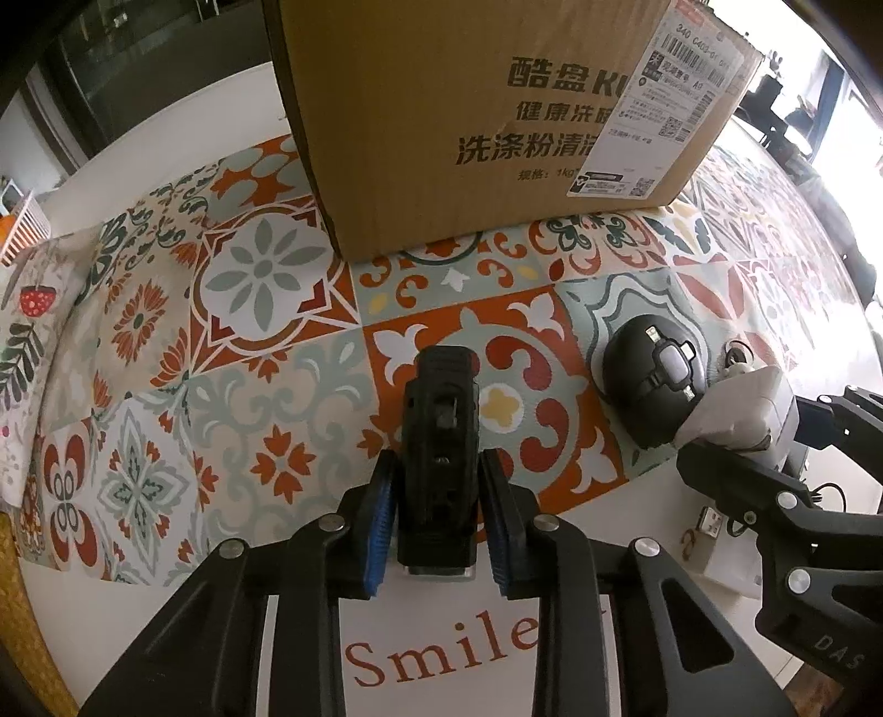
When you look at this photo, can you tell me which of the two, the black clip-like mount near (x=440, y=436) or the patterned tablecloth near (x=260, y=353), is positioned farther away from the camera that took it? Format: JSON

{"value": "patterned tablecloth"}

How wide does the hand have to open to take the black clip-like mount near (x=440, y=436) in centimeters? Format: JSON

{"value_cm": 2.5}

